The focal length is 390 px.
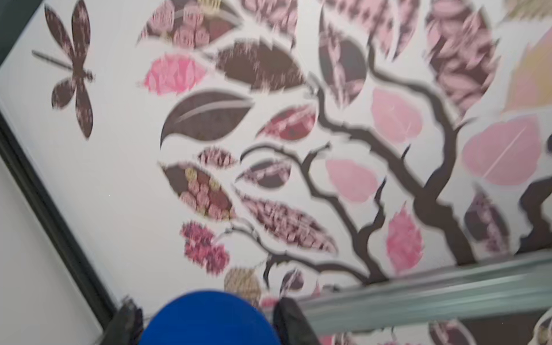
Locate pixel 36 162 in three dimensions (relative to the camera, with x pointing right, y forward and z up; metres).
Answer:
(-0.450, 0.668, 0.016)

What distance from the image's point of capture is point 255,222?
53.1cm

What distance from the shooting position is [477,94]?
1.199 feet

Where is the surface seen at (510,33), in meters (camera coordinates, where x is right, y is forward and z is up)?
(0.184, 0.335, 0.108)

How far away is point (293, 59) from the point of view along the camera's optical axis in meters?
0.41

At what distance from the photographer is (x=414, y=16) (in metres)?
0.35

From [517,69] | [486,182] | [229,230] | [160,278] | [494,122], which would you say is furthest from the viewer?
[160,278]

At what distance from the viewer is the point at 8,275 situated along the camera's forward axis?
0.63 m

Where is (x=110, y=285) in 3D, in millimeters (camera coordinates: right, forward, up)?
(-316, 731, -196)

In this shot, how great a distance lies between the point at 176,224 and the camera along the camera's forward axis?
0.59 meters

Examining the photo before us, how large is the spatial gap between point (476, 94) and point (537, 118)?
4.6 centimetres

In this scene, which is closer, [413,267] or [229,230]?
[413,267]

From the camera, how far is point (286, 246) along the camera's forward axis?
1.740 feet

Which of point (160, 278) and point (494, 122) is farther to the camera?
point (160, 278)

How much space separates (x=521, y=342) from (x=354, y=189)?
0.691 ft

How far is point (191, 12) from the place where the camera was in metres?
0.42

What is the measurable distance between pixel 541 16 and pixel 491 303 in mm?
237

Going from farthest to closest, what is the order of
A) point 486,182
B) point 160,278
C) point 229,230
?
point 160,278, point 229,230, point 486,182

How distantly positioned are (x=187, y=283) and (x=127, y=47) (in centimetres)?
36.2

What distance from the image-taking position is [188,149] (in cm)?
51.7

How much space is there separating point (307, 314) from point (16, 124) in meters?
0.58

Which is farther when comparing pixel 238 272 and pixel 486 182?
pixel 238 272

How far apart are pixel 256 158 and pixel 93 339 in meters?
0.50
